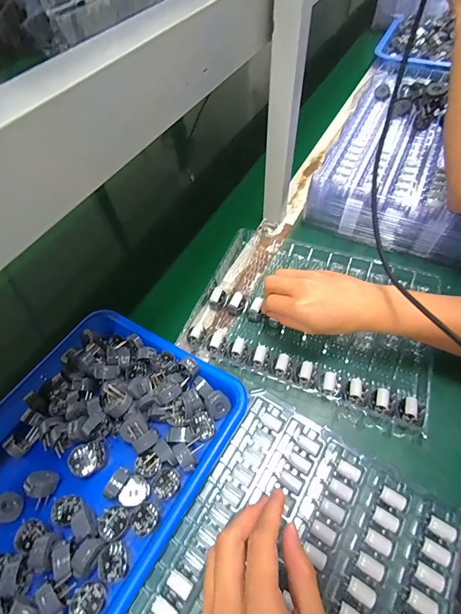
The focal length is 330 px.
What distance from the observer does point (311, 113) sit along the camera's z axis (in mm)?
1419

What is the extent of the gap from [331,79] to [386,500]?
1.487 metres

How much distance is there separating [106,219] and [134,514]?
26.09 inches

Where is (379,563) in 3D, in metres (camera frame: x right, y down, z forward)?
(0.126, 0.216, 0.274)

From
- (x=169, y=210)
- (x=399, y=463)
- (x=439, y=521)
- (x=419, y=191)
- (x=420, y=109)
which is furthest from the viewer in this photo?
(x=169, y=210)

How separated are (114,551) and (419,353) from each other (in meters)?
0.382

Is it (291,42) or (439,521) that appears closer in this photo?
(439,521)

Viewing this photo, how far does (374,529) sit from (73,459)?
29.0 centimetres

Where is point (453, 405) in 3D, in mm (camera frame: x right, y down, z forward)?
(248, 110, 362)

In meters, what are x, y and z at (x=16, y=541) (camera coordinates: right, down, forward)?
(-0.192, 0.211, 0.292)

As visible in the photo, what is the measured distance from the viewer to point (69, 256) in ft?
2.490

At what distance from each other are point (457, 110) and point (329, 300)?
274 millimetres

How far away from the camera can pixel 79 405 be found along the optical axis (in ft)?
1.166

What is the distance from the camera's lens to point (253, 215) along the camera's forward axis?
21.22 inches

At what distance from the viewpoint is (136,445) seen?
32.6 centimetres

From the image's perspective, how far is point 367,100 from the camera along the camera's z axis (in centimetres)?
59.2

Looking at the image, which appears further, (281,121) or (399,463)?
(281,121)

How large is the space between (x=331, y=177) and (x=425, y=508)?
1.376 feet

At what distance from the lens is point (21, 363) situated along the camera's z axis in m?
1.016

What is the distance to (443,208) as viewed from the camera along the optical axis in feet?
1.390

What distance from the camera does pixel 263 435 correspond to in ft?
1.114

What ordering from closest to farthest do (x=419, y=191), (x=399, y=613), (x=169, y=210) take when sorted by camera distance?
(x=399, y=613) < (x=419, y=191) < (x=169, y=210)

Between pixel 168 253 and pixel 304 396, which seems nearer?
pixel 304 396
